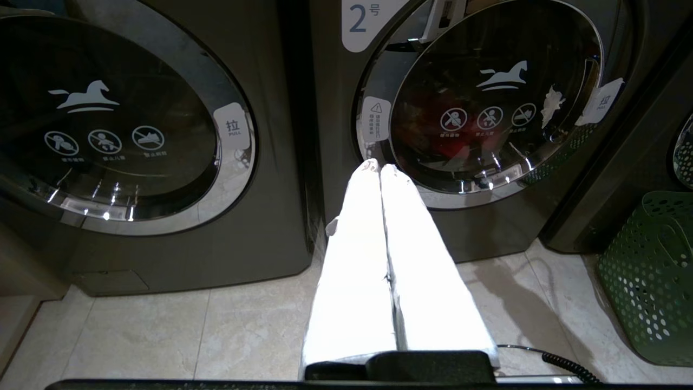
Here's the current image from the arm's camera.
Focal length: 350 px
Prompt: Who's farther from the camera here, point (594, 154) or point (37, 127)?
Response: Point (594, 154)

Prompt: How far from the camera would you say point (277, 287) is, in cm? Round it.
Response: About 108 cm

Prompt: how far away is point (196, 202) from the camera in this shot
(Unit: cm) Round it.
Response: About 78 cm

